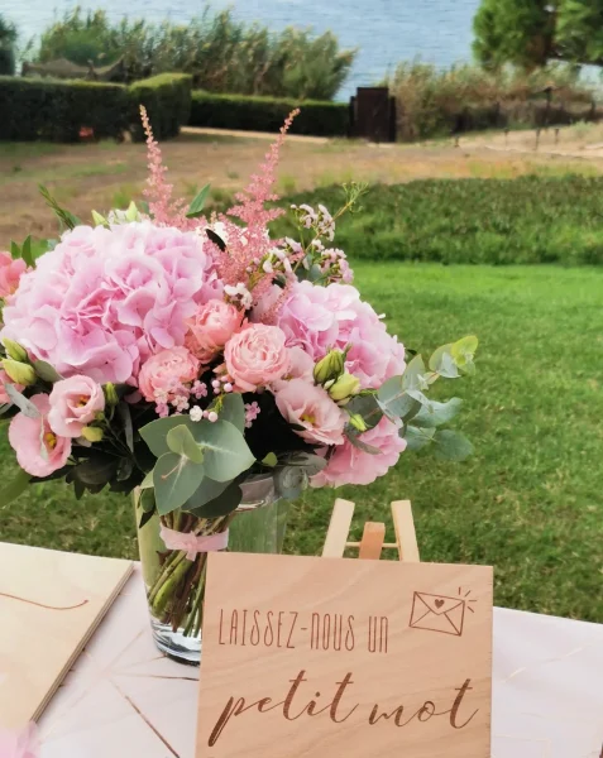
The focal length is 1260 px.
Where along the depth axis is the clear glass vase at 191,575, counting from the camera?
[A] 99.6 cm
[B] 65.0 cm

[A] 99.6 cm

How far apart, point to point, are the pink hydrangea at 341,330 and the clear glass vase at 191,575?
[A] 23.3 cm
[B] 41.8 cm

[A] 23.3 cm

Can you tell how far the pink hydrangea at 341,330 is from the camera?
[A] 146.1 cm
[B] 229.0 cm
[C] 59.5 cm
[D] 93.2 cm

[D] 93.2 cm

